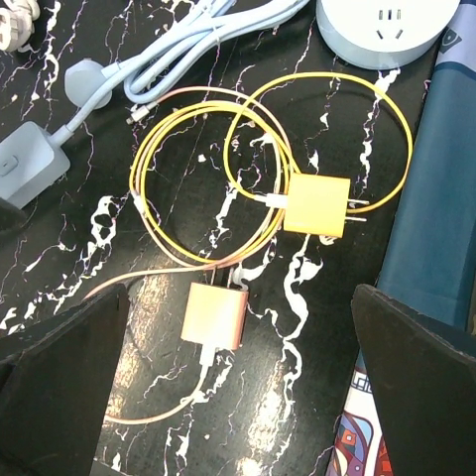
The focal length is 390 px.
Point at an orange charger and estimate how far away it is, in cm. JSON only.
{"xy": [216, 316], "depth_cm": 27.7}
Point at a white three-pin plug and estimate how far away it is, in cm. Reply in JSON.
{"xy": [7, 26], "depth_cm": 32.8}
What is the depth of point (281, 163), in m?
0.309
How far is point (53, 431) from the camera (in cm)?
9.1
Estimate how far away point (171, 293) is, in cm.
31.0
